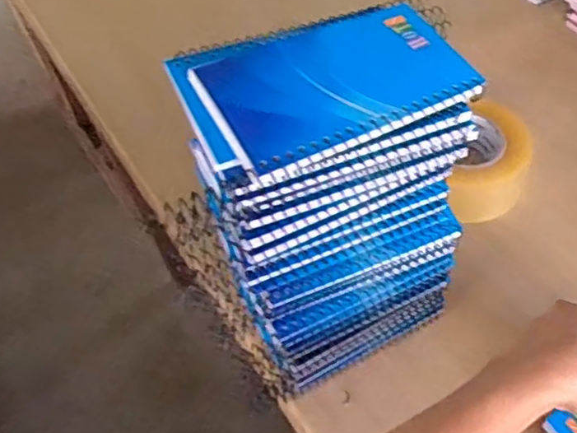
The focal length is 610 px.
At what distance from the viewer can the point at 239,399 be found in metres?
1.448

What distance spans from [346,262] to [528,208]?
0.923ft

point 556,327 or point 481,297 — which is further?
point 481,297

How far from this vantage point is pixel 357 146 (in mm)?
290

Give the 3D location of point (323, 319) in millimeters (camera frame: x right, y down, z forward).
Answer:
(26, 66, 402)

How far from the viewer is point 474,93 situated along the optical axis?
0.299m

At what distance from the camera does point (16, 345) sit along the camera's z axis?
1.808 m

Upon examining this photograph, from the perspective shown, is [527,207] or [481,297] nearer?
[481,297]

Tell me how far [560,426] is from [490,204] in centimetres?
21.8

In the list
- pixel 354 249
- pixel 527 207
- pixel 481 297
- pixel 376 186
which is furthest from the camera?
pixel 527 207

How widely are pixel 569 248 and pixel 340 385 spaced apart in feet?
0.832

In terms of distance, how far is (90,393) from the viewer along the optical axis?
1.644 m

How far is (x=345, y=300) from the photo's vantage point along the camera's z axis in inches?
15.73

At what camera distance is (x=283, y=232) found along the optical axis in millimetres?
328

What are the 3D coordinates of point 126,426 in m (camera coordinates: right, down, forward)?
(-0.340, 0.466, 1.520)

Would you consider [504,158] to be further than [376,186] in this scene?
Yes

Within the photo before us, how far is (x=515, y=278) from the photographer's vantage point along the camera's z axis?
526mm

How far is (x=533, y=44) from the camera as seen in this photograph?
744 mm

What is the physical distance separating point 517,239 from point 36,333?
1.545m

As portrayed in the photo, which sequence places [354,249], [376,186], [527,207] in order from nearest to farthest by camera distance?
[376,186], [354,249], [527,207]

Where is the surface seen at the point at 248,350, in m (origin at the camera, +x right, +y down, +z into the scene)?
(-0.020, 0.081, 0.394)

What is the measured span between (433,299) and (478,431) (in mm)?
147

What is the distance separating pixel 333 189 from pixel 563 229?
13.36 inches
